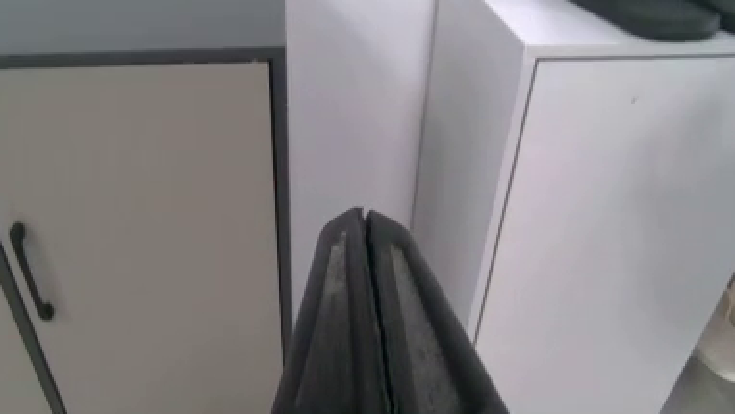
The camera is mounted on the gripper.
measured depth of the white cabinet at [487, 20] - 55.9 centimetres
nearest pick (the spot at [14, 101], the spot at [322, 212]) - the spot at [14, 101]
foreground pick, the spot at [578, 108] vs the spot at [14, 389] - the spot at [578, 108]
